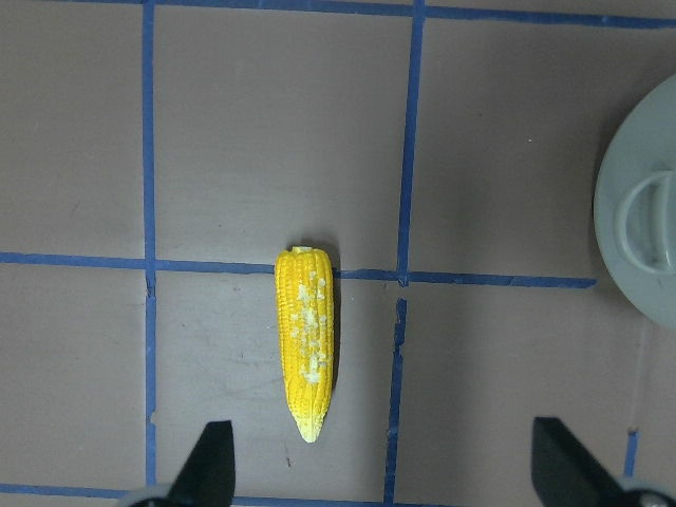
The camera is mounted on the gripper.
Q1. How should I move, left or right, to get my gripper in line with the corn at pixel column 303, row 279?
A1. left

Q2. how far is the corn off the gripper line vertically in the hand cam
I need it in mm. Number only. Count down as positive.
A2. -8

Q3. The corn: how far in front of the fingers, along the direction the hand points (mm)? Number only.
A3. 256

